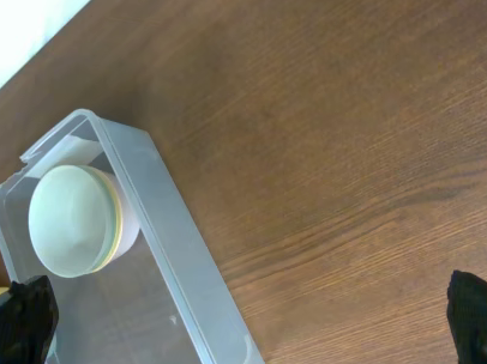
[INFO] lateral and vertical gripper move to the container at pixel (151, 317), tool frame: left 107 mm / down 288 mm
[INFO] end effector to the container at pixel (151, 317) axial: 258 mm
